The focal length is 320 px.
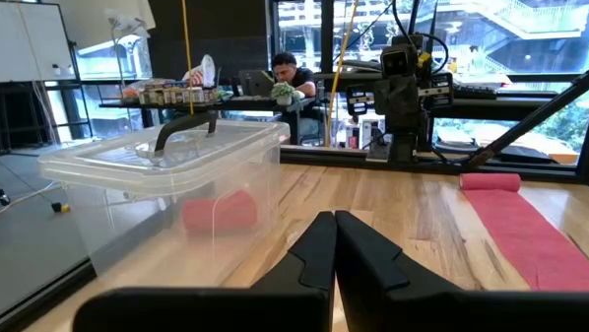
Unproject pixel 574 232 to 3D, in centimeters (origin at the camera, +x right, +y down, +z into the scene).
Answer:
(40.6, 9.5, 44.7)

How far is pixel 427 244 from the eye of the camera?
1.415 feet

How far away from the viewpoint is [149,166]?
290mm

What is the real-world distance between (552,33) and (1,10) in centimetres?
528.2

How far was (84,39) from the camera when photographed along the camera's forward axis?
3793 millimetres

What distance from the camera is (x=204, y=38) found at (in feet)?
11.275

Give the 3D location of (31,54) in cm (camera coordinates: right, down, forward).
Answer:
(-290.6, -122.8, 354.1)

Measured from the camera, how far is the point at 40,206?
90.00 inches

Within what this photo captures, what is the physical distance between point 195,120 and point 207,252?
15.7cm

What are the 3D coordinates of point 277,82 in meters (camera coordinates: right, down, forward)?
(-0.116, -0.567, 2.172)

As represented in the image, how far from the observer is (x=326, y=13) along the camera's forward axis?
115.7 cm

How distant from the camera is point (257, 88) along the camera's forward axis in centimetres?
223.4

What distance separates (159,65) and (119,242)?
12.257 feet

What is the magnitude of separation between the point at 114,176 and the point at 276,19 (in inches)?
124.93

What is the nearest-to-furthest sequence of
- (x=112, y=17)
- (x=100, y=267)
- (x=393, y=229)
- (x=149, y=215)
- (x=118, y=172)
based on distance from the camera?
(x=118, y=172) < (x=149, y=215) < (x=100, y=267) < (x=393, y=229) < (x=112, y=17)

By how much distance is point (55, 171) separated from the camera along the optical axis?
0.320 metres

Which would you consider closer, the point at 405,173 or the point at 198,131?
the point at 198,131

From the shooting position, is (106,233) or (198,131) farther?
(198,131)

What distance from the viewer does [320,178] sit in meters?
0.683

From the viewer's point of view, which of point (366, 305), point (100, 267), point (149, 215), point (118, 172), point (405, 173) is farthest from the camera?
point (405, 173)

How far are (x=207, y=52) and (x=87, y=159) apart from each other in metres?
3.457

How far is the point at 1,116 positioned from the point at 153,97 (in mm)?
2243

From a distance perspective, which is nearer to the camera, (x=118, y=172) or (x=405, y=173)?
(x=118, y=172)
